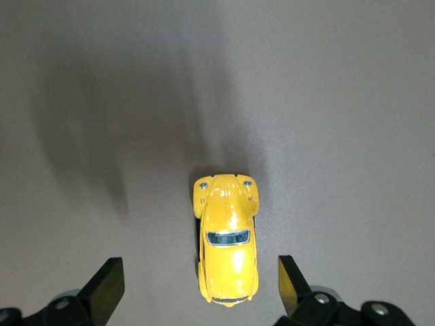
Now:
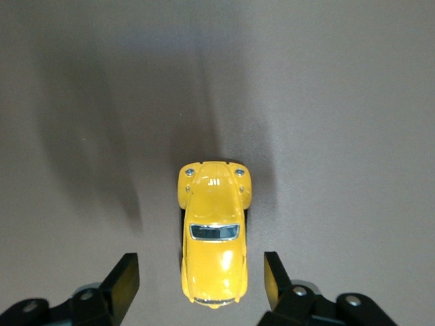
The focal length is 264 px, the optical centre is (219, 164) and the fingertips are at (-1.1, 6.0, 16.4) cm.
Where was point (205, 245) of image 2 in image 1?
[220, 250]
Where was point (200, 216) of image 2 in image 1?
[215, 225]
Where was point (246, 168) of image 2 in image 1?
[252, 179]
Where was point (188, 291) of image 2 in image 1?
[206, 292]
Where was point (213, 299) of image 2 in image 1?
[227, 298]
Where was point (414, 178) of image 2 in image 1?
[403, 180]
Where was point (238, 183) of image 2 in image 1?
[246, 193]
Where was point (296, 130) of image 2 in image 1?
[295, 142]
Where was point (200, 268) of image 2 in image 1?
[216, 271]
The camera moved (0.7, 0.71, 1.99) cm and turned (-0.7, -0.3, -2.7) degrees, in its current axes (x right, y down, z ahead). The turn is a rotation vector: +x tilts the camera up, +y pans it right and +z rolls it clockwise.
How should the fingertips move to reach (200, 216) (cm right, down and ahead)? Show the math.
In image 1: (215, 225)
Lens distortion: small
Without the rotation = (215, 225) rotated by (0.7, 0.3, 2.7) degrees = (214, 221)
Parallax in x = 214 - 200 = 14 px
Pixels from centre = 214 - 219 = -5 px
Depth = (focal length * move right - pixels from centre * move ahead) / parallax = (264 * 0.7 - (-5) * 1.99) / 14 = (184.8 - (-9.95)) / 14 = 194.75 / 14 = 13.9 cm
Right of the camera = (x - centre x) * depth / focal length = (200 - 219) * 13.9 / 264 = -1.0 cm
Down from the camera = (y - centre y) * depth / focal length = (216 - 164) * 13.9 / 264 = 2.7 cm
From the fingertips = (right, down, depth) - fingertips = (-1.0, 2.7, 13.9) - (-1.1, 6.0, 16.4) = (0.1, -3.3, -2.5) cm
Between the fingers? no
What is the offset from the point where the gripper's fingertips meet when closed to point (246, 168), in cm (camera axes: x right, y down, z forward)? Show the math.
In image 1: (252, 179)
Lens distortion: small
Without the rotation = (252, 179) rotated by (0.7, 0.3, 2.7) degrees = (253, 177)
Parallax in y = 177 - 168 = 9 px, too small to triangulate
Depth: about 16.0 cm
Right of the camera = (x - centre x) * depth / focal length = (246 - 219) * 16.0 / 264 = 1.6 cm
Down from the camera = (y - centre y) * depth / focal length = (168 - 164) * 16.0 / 264 = 0.2 cm
From the fingertips = (right, down, depth) - fingertips = (1.6, 0.2, 16.0) - (-1.1, 6.0, 16.4) = (2.7, -5.8, -0.4) cm
Between the fingers? no
